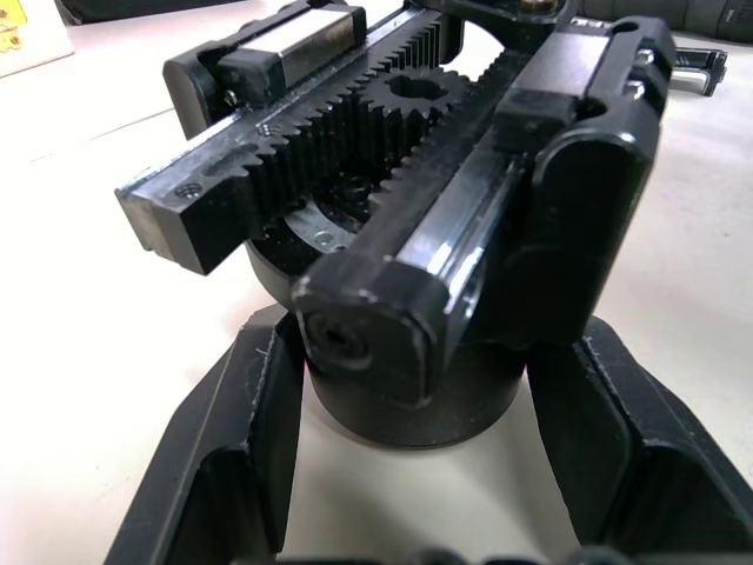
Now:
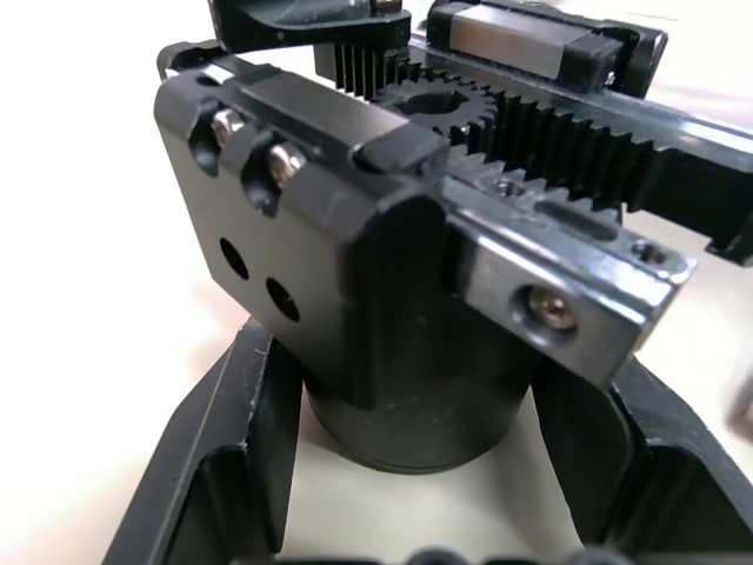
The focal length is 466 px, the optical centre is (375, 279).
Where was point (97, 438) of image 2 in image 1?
[125, 376]
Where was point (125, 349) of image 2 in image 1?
[175, 313]
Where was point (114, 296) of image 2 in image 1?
[187, 270]
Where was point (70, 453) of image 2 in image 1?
[103, 381]
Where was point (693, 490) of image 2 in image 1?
on the gripper
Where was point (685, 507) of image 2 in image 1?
on the gripper
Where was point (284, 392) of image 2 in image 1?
on the gripper
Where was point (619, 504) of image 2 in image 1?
on the gripper
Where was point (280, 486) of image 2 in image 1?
on the gripper
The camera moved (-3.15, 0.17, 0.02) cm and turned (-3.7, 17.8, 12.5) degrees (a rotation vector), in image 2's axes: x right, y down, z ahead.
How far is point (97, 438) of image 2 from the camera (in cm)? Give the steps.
In image 1: (125, 376)
Lens distortion: small
Without the rotation = (125, 376) rotated by (3.7, -17.8, -12.5) degrees = (-65, 447)
Shift in x = -65 - 97 = -162 px
Pixels from centre = -65 - 375 = -440 px
Depth = (focal length * move right - pixels from centre * move ahead) / shift = (466 * (-3.15) - (-440) * 0.02) / (-162) = (-1467.9 - (-8.8)) / (-162) = -1459.1 / (-162) = 9.0 cm
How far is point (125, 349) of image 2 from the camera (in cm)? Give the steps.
In image 1: (175, 313)
Lens distortion: small
Without the rotation = (175, 313) rotated by (3.7, -17.8, -12.5) degrees = (-14, 356)
Shift in x = -14 - 125 = -139 px
Pixels from centre = -14 - 375 = -389 px
Depth = (focal length * move right - pixels from centre * move ahead) / shift = (466 * (-3.15) - (-389) * 0.02) / (-139) = (-1467.9 - (-7.78)) / (-139) = -1460.12 / (-139) = 10.5 cm
